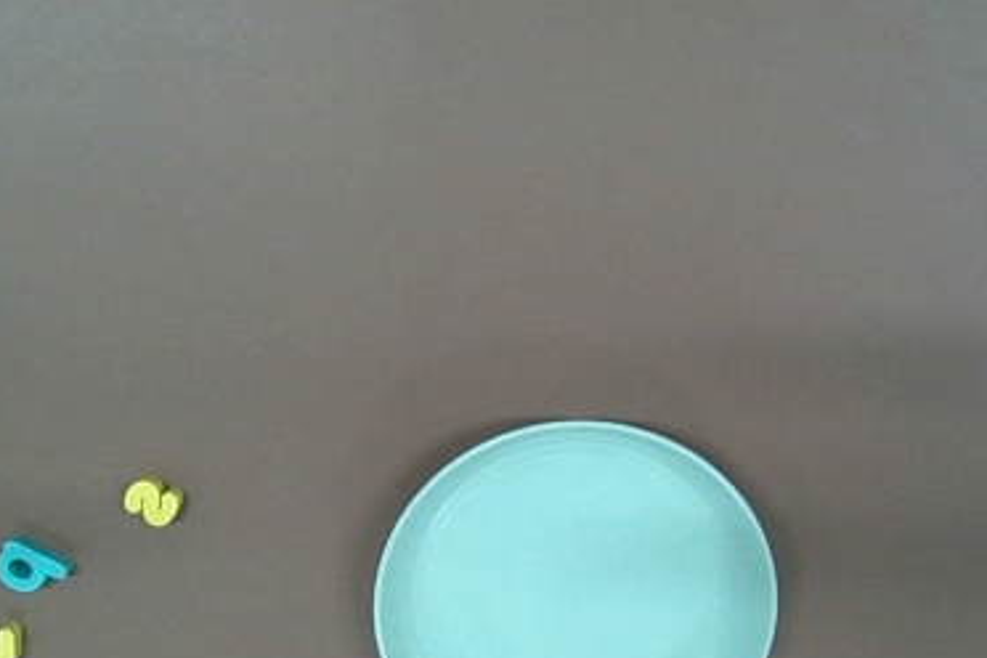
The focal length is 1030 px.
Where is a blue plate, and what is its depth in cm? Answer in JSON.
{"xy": [579, 577], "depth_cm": 52.0}
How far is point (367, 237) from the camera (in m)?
0.465
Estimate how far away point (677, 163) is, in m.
0.461
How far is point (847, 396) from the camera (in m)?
0.498
